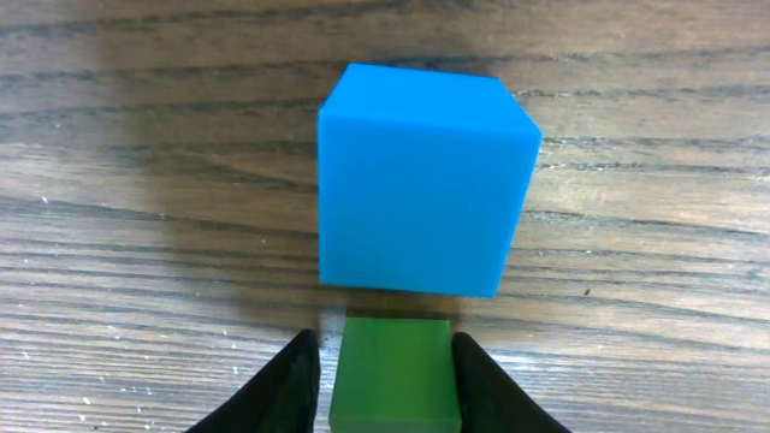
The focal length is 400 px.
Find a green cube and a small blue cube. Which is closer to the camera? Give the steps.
Green cube: pixel (394, 396), depth ≈ 7.9 cm
Small blue cube: pixel (428, 134), depth ≈ 4.6 cm
Compare the depths: 4.6 < 7.9
Closer: small blue cube
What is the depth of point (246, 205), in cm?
8.3
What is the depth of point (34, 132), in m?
0.077
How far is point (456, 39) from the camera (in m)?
0.065
